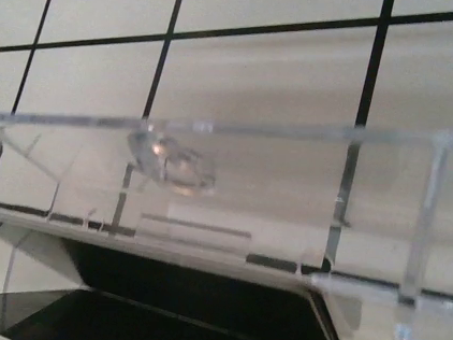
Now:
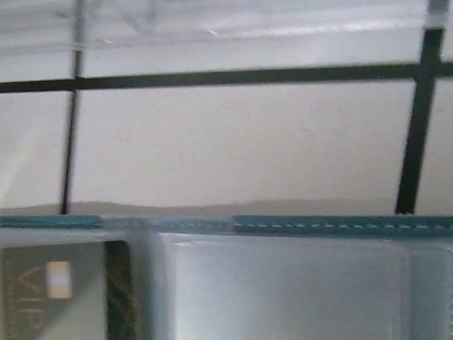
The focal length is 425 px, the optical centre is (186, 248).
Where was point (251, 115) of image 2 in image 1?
out of view
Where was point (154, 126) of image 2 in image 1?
out of view
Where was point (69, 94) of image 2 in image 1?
out of view
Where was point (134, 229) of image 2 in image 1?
out of view
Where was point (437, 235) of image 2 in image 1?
out of view
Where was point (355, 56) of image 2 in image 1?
out of view
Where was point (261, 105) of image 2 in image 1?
out of view
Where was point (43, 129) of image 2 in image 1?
out of view
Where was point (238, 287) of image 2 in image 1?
out of view
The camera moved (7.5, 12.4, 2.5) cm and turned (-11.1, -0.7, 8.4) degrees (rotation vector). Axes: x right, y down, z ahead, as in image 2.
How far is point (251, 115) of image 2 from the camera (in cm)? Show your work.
In image 1: out of view, so can't triangulate
Depth ~ 10.8 cm
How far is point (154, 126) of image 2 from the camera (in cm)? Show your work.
In image 1: out of view, so can't triangulate
Depth ~ 12.2 cm
